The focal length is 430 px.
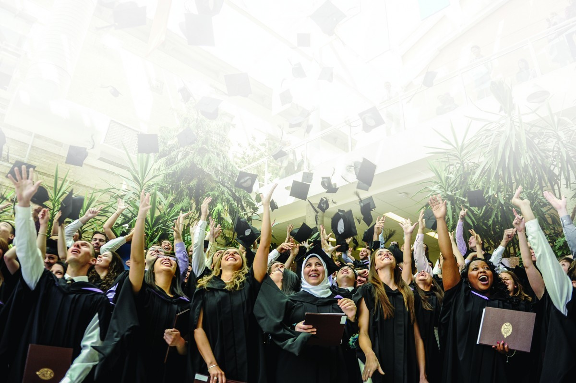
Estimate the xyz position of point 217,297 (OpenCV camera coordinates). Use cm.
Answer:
(-42, 63, 258)

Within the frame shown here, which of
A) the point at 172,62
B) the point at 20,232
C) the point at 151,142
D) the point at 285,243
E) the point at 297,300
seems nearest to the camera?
the point at 20,232

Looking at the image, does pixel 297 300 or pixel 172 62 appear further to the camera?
pixel 172 62

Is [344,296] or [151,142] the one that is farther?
[151,142]

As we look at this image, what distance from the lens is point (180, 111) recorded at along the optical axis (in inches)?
408

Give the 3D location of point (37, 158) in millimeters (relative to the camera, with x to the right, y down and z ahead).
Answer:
(-4970, -653, 8617)

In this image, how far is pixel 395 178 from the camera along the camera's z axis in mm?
6996

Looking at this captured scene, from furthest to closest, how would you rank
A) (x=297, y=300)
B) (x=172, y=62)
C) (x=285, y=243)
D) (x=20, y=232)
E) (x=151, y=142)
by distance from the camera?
(x=172, y=62)
(x=151, y=142)
(x=285, y=243)
(x=297, y=300)
(x=20, y=232)

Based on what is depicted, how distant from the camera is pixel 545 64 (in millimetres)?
5480

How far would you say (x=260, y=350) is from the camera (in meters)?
2.52

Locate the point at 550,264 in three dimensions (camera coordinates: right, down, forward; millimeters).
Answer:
(1420, 393, 2346)

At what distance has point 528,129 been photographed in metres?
4.45

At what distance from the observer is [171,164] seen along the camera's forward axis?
266 inches

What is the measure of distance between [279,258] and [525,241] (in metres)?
2.17

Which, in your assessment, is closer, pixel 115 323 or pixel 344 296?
pixel 115 323

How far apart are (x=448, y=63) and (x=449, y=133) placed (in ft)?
22.0

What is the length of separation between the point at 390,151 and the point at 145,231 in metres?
3.91

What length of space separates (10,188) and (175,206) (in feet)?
14.4

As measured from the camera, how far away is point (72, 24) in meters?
8.88

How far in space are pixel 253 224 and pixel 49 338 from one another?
7001 mm

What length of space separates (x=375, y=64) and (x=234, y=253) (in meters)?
11.9

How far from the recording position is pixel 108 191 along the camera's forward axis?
591 centimetres

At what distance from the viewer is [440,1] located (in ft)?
19.5
